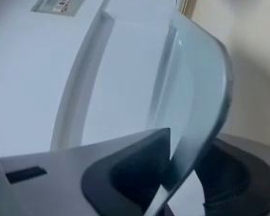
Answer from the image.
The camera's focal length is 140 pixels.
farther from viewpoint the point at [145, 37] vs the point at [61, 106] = The point at [145, 37]
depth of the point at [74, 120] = 1.23 m
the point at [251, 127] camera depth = 0.18 m
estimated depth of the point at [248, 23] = 0.17 m
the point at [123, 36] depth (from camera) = 1.37 m
